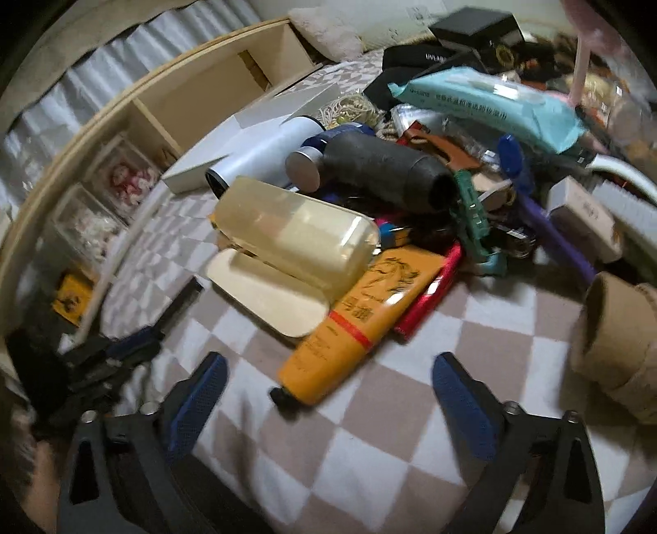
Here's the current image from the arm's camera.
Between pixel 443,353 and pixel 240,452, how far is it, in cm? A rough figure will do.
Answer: 12cm.
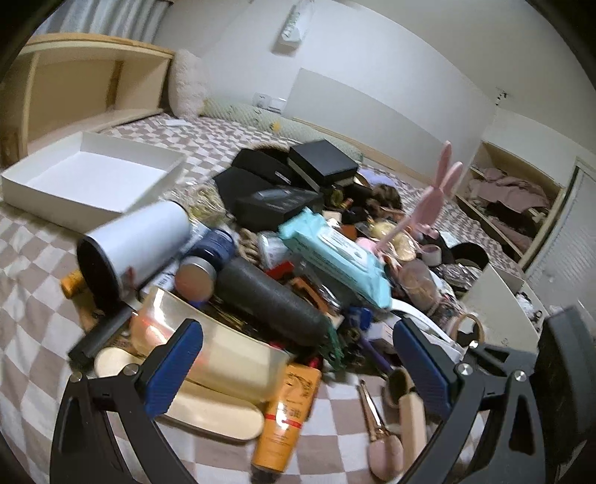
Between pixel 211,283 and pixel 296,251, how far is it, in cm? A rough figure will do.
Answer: 10cm.
